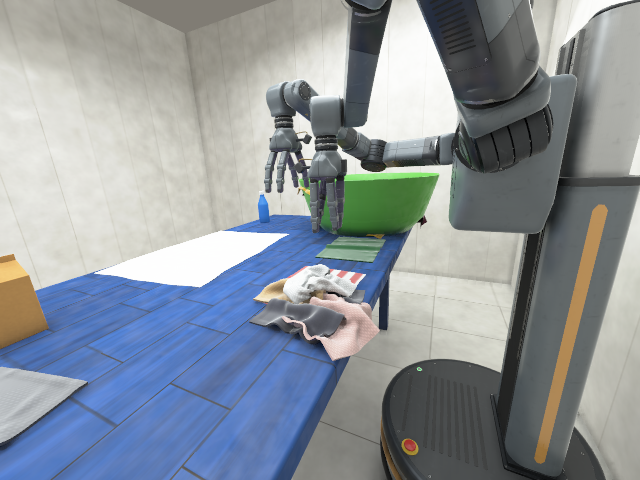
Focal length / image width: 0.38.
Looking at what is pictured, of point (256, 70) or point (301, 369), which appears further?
point (256, 70)

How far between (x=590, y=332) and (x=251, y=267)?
90.5 centimetres

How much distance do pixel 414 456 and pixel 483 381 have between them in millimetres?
433

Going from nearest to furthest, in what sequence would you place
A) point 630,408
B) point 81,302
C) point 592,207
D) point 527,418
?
1. point 592,207
2. point 527,418
3. point 81,302
4. point 630,408

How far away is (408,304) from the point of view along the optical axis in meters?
2.058

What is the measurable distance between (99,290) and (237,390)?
0.673 m

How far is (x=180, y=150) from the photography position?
304.8cm

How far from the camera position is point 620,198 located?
0.485m

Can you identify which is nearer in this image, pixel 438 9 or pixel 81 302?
pixel 438 9

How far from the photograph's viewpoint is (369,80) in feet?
1.638

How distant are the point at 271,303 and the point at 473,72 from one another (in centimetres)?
57.7

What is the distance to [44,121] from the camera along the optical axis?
2.004 meters

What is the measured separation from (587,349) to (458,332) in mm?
1222

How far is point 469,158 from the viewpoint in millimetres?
449

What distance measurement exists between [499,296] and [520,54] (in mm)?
2261

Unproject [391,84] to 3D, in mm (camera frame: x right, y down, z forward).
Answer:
(619, -1345, 2273)

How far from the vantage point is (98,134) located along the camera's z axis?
232.0 centimetres

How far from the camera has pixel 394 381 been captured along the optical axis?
1.016m

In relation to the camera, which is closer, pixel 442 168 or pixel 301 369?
pixel 301 369

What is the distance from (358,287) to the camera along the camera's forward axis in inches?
29.17

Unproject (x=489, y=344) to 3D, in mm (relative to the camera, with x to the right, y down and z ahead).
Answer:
(1015, 626, 1573)

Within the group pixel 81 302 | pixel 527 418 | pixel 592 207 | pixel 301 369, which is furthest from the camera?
pixel 81 302

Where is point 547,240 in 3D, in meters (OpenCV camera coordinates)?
(0.497, 0.001, 0.574)
